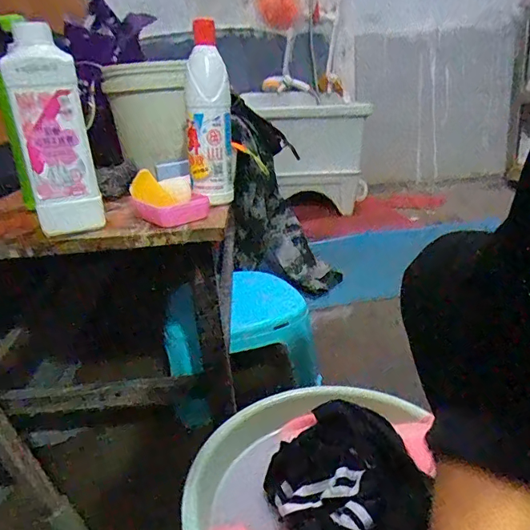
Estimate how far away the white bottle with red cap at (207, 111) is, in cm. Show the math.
Edge pixels: (199, 17), (216, 206)
Physical size ~ 26.8 cm
Size in pixels = sqrt((216 - 199)**2 + (206 - 17)**2) = 190 px
Focal length ~ 460 px
Depth = focal length * physical size / size in pixels = 460 * 26.8 / 190 = 64.9 cm
